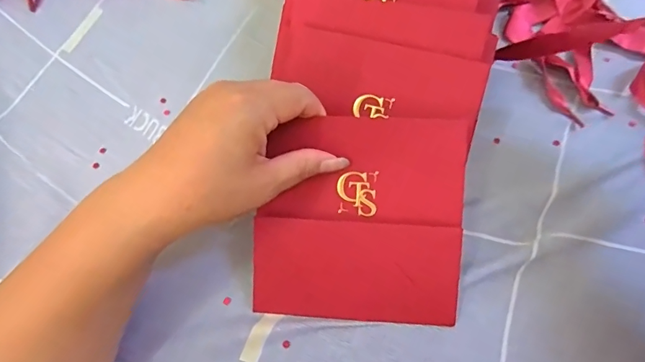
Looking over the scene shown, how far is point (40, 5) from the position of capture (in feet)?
1.41

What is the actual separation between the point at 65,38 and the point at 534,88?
441mm

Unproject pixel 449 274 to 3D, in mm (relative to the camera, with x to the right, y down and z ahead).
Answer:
(84, 62, 276)

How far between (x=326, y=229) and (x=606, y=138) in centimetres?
24.2

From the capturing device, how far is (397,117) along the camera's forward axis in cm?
29.7

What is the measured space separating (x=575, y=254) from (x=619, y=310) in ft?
0.14

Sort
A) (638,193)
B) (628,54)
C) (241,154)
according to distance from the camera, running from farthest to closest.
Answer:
(628,54) > (638,193) > (241,154)

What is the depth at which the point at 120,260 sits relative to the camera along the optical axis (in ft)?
0.75

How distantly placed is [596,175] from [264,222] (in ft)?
0.85

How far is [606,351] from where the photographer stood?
0.908ft

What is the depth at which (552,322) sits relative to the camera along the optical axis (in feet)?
0.94

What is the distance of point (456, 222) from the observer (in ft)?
0.91

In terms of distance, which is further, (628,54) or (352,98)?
(628,54)

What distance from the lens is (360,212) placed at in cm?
28.6

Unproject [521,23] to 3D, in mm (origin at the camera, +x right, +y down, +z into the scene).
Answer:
(182, -144, 381)

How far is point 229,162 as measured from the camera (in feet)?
0.75

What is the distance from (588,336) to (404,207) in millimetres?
152

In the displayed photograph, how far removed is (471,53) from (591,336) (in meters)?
0.21

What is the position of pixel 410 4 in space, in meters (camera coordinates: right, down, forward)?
(0.064, -0.129, 0.304)

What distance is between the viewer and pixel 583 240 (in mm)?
296

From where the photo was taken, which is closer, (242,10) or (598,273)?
(598,273)

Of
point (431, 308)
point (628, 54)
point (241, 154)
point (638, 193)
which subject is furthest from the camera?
point (628, 54)
